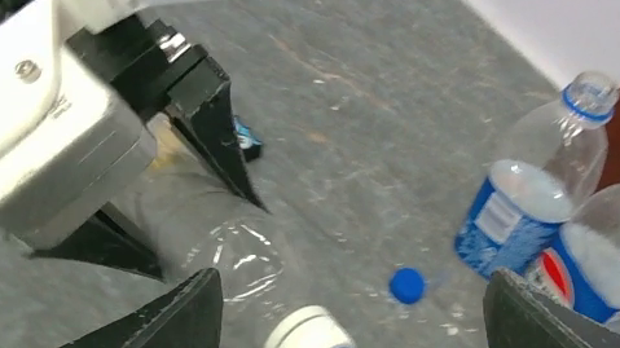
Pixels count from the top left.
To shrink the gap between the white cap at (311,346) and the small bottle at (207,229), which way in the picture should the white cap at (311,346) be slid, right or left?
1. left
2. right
1

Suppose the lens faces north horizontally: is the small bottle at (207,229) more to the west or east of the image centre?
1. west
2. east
1

